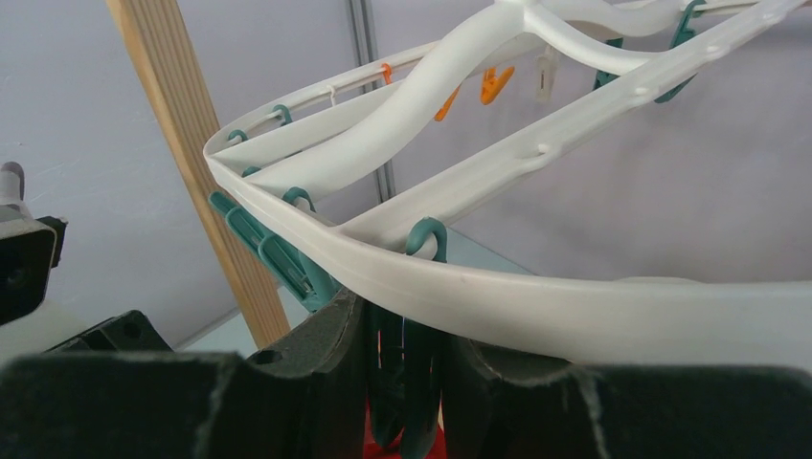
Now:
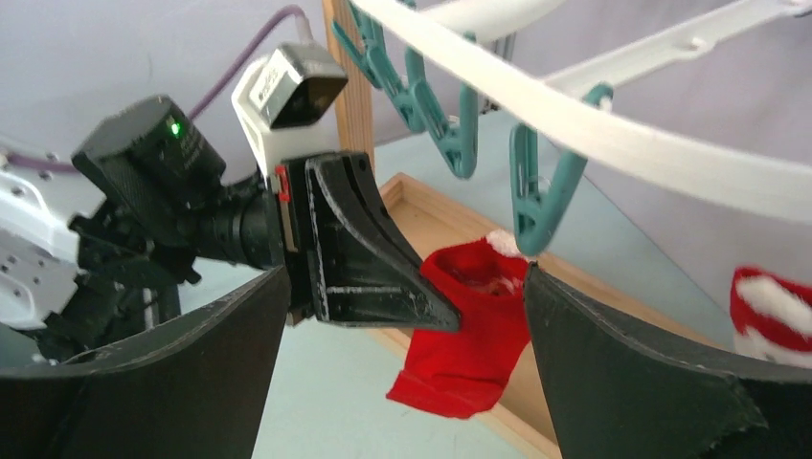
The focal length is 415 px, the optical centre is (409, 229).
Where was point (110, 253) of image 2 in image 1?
moved
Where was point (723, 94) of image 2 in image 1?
[585, 156]
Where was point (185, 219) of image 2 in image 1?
moved
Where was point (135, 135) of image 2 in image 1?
moved
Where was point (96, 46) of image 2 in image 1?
out of view
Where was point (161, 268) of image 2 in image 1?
moved
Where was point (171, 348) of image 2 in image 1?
on the gripper
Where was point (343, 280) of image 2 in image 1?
out of view
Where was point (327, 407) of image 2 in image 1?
out of view
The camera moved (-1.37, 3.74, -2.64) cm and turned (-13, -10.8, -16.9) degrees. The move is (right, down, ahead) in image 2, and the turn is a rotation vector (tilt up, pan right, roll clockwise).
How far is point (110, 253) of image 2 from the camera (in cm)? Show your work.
Match in image 1: it moved, so can't triangulate
Depth ≈ 28.7 cm
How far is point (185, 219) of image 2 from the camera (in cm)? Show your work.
Match in image 1: it moved, so can't triangulate
Depth ≈ 26.8 cm
